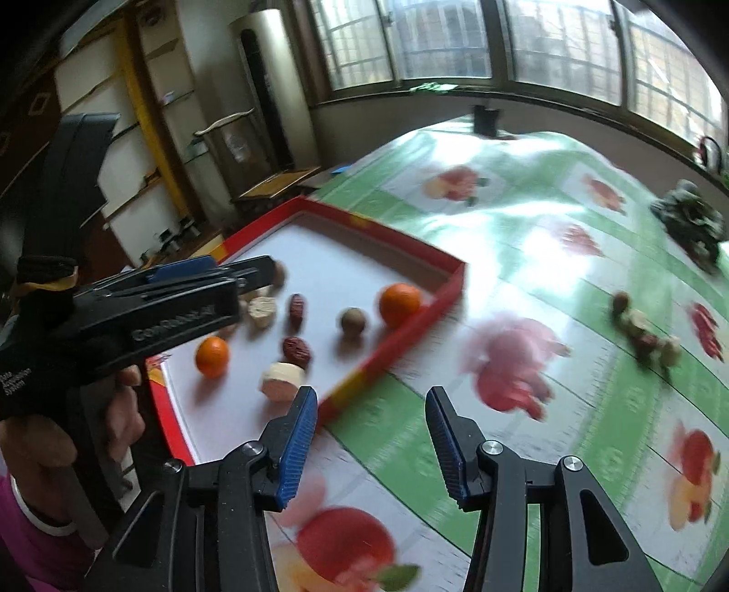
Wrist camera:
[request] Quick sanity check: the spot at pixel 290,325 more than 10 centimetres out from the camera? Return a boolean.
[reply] true
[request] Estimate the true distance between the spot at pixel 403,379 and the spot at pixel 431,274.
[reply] roughly 10.7 centimetres
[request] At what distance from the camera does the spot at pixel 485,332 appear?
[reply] 20.3 centimetres, roughly.
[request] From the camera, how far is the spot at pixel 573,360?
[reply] The depth is 16.9 centimetres.
